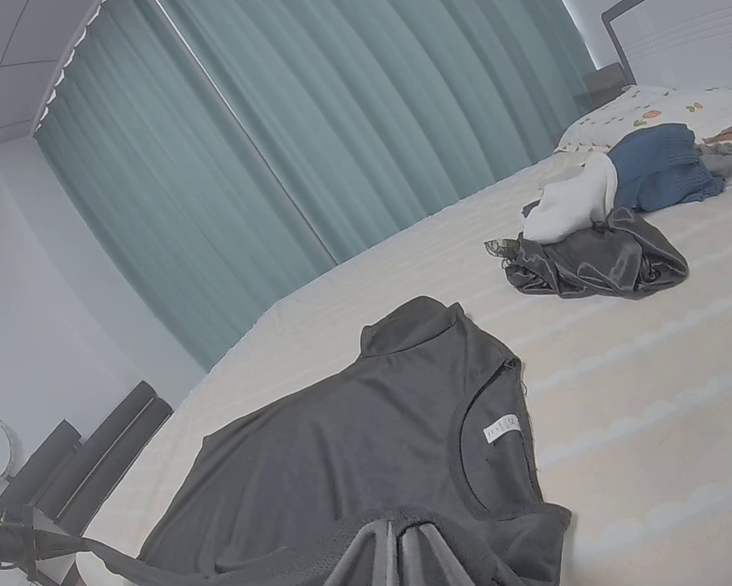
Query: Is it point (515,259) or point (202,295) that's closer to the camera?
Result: Point (515,259).
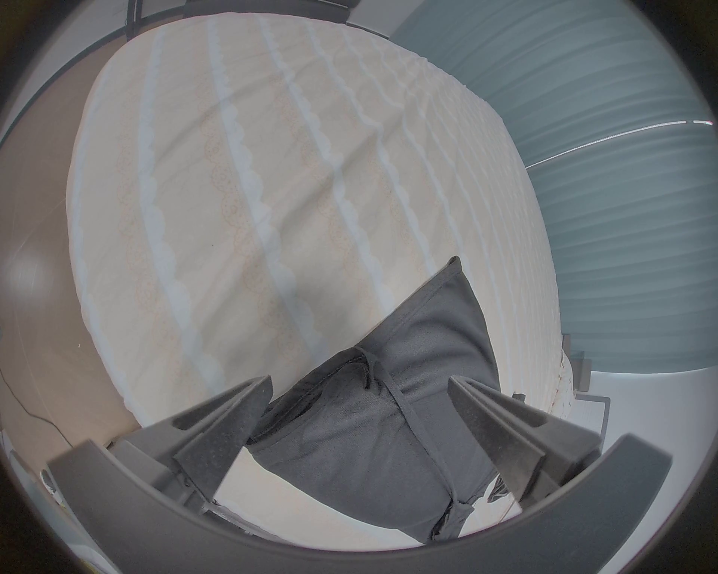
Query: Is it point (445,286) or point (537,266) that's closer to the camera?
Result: Point (445,286).
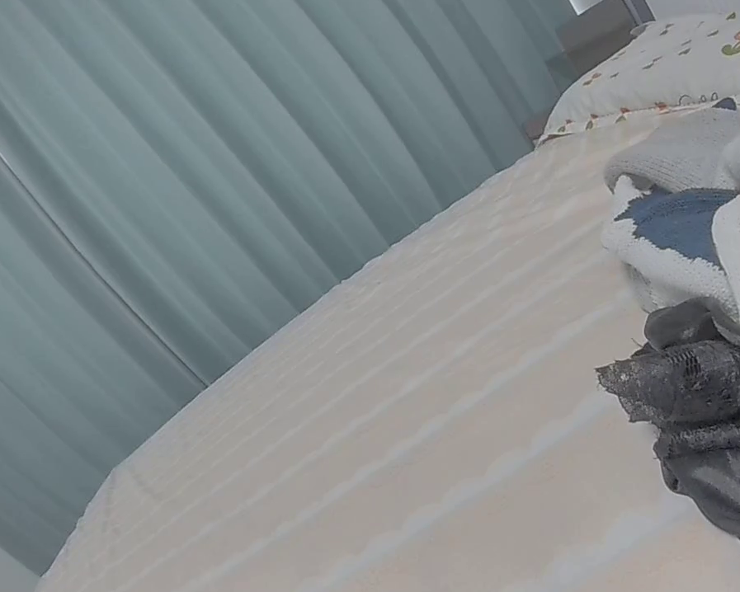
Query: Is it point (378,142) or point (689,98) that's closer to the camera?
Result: Point (689,98).
